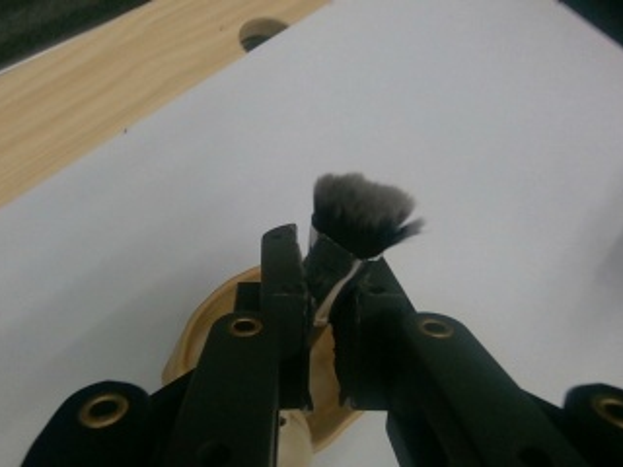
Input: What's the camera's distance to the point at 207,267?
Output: 231 mm
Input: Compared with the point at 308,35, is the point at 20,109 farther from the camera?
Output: No
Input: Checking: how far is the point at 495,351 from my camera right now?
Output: 256 mm
